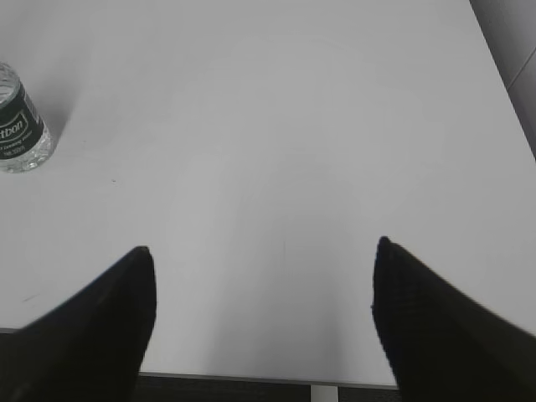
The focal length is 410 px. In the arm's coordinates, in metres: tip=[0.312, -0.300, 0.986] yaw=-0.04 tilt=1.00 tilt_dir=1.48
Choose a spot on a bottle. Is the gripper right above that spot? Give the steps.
Bottle: at (27, 141)
Where the gripper would land: (241, 381)
Offset right in the picture ≈ -0.190 m
Offset up in the picture ≈ 0.189 m
Picture right, in the arm's axes = (cos(yaw), sin(yaw)) = (cos(-0.04), sin(-0.04)) = (0.999, -0.040)
Picture up, in the arm's axes = (-sin(yaw), cos(yaw)) = (0.040, 0.999)
Move = offset right × picture right + offset up × picture up = -0.190 × (0.999, -0.040) + 0.189 × (0.040, 0.999) = (-0.182, 0.196) m
New position = tip + move = (0.312, -0.300) + (-0.182, 0.196) = (0.130, -0.104) m
Distance to move = √((-0.182)² + 0.196²) = 0.267 m
Lined up (within 0.02 m)? 0.267 ≥ 0.02, so no
